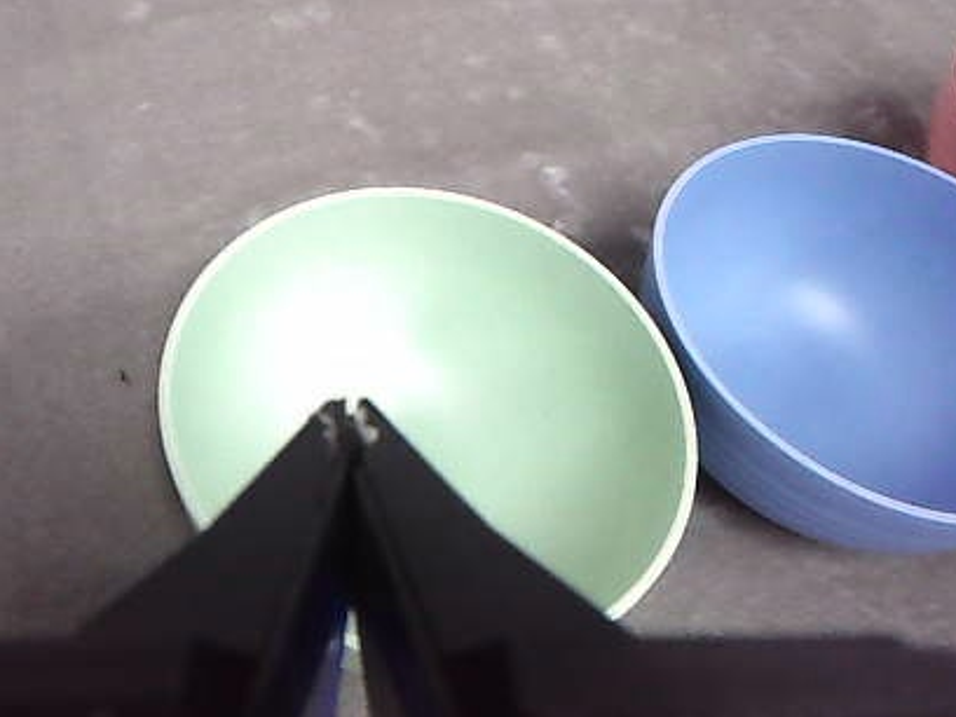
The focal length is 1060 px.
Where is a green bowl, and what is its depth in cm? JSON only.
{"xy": [436, 305], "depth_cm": 36.4}
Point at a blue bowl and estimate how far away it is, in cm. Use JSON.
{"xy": [875, 329], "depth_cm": 39.7}
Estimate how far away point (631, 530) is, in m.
0.30
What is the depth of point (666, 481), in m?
0.30
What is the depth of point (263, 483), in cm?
10.5
